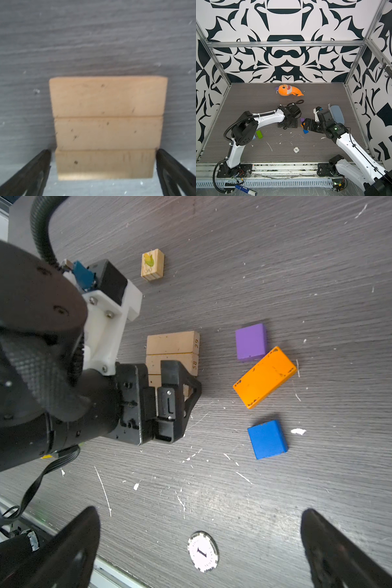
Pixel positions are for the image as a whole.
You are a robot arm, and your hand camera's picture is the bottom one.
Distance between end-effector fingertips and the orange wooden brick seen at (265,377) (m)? The gap between the jaw tips and the orange wooden brick seen at (265,377) is about 0.151 meters.
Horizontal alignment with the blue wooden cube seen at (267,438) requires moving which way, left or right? To line up with the blue wooden cube seen at (267,438), the gripper must shift right.
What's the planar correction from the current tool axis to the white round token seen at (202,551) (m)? Pointing the fingers straight at the white round token seen at (202,551) calls for a shift of 0.005 meters to the right and 0.176 meters down.
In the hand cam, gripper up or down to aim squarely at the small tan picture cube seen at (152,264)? From the wrist cam's viewpoint, getting the tool on the small tan picture cube seen at (152,264) means going up.
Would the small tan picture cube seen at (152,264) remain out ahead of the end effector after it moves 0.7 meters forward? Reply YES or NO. NO.
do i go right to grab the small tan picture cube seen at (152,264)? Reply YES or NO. NO.
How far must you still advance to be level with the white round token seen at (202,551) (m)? The fingertips would come level with the white round token seen at (202,551) after a forward move of 0.088 meters.
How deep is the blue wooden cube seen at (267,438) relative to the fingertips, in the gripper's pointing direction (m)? The approach-axis offset between the TCP and the blue wooden cube seen at (267,438) is 0.107 meters.
